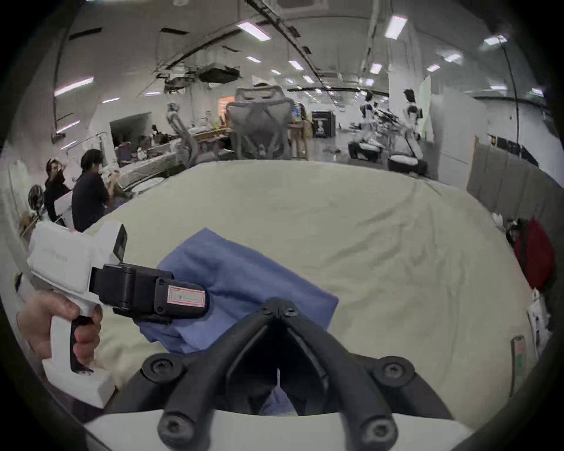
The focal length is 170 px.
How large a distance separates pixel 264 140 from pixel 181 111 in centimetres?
716.3

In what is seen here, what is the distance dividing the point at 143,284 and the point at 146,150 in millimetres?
3838

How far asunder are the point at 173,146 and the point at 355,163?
3.386 meters

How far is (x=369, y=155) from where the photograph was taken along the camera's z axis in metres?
3.007

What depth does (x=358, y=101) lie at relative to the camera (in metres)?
5.014

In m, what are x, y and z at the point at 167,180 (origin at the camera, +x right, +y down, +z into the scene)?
(-0.772, -0.304, 0.933)

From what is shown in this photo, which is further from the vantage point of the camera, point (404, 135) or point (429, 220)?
point (404, 135)

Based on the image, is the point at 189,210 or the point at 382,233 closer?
the point at 382,233

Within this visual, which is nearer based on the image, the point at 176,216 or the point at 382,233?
the point at 382,233

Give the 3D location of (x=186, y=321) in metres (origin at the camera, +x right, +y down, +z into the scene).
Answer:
(-0.098, 0.098, 0.136)

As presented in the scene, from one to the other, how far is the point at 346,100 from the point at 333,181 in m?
7.149

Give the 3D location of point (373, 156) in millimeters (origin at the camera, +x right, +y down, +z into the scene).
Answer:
(1921, -1458, 2985)

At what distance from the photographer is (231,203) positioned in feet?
1.699

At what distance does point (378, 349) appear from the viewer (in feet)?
0.505

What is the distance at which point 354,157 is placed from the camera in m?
3.181

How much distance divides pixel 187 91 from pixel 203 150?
6.628m

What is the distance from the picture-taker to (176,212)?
0.509 m

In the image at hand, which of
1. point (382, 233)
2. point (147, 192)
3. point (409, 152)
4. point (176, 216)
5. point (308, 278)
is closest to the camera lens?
point (308, 278)

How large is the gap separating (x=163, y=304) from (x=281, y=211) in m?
0.372

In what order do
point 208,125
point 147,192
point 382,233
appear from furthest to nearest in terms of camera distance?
point 208,125
point 147,192
point 382,233

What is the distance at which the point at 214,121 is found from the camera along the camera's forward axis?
1917 mm

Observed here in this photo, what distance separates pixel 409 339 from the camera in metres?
0.151

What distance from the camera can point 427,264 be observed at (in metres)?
0.255
